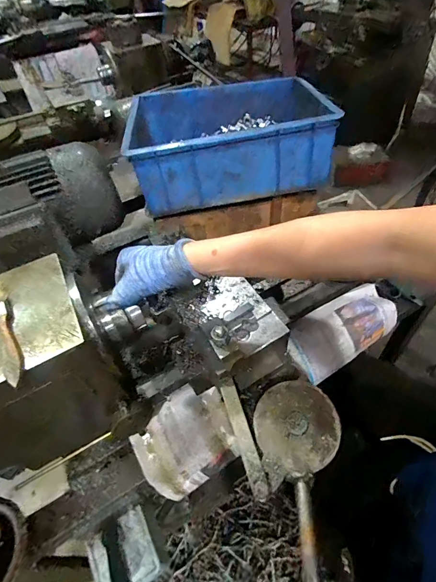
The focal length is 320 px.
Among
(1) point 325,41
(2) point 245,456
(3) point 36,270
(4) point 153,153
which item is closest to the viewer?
(2) point 245,456

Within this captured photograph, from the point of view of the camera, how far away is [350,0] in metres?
1.872

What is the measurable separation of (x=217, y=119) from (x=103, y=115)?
54.8 cm

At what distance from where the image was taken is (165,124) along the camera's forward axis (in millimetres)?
793

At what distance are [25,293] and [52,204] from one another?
275 millimetres

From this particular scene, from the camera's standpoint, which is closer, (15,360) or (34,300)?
(15,360)

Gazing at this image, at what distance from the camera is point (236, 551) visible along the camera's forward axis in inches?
37.47

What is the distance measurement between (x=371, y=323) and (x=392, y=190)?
1.894 meters

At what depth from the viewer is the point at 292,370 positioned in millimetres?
451

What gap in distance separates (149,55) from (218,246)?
3.686 ft

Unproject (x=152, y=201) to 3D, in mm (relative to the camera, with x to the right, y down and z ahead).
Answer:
(-128, -179, 636)

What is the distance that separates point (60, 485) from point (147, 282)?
404mm

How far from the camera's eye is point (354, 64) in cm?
190.9

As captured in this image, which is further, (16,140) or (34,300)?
(16,140)

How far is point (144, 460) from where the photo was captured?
1.738ft

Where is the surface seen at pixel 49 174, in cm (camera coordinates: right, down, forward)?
(-30.9, -21.7, 59.8)

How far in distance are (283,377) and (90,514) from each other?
0.371 m

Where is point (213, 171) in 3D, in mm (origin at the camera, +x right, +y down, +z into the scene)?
(-7, -225, 591)

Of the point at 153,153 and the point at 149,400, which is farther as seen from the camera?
the point at 153,153

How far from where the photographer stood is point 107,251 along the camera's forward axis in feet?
2.917

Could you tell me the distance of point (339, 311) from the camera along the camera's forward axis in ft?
2.040

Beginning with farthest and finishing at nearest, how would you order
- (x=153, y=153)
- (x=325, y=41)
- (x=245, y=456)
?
(x=325, y=41), (x=153, y=153), (x=245, y=456)

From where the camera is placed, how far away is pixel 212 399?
1.842ft
